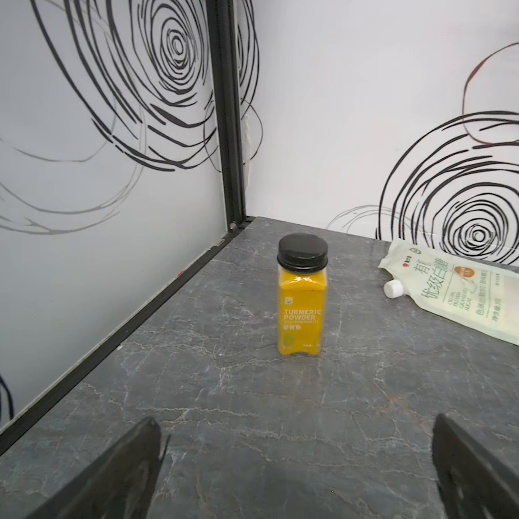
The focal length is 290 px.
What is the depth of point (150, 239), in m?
0.395
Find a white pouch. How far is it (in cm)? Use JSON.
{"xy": [478, 305], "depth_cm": 33.6}
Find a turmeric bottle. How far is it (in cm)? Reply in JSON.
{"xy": [301, 296], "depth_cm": 24.4}
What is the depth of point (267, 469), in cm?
20.4
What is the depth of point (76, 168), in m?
0.289
